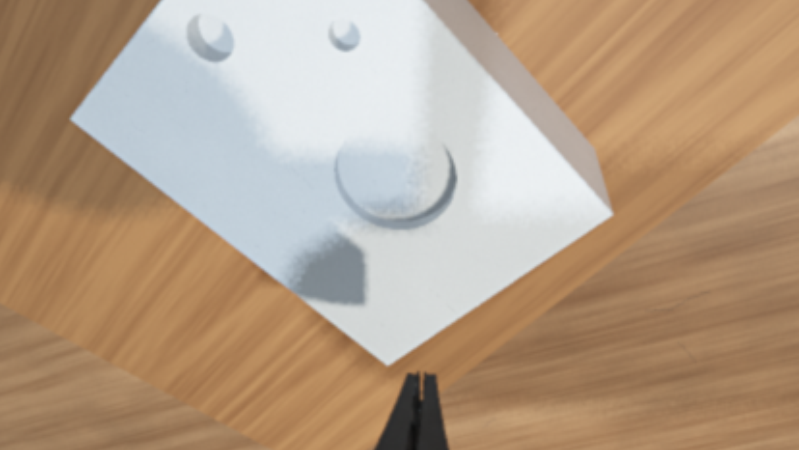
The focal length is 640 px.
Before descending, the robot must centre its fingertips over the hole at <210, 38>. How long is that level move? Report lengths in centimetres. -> Approximately 8.9 cm
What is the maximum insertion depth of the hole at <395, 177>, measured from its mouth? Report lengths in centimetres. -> Approximately 0.4 cm
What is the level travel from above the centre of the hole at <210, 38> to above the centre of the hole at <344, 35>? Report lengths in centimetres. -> Approximately 3.1 cm
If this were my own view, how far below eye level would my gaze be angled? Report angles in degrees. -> Approximately 57°
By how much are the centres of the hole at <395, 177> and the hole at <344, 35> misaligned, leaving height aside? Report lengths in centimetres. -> Approximately 3.7 cm
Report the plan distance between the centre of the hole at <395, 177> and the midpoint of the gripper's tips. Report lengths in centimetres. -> Approximately 4.0 cm
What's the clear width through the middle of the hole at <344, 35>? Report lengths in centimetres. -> Approximately 0.7 cm
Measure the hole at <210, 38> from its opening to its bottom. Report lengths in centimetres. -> Approximately 0.8 cm
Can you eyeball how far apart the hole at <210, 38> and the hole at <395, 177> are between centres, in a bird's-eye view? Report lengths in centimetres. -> Approximately 5.3 cm
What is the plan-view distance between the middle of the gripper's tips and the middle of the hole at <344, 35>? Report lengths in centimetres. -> Approximately 7.7 cm
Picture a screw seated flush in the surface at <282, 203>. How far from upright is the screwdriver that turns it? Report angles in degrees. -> Approximately 0°
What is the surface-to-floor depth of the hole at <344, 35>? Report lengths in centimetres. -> Approximately 0.6 cm
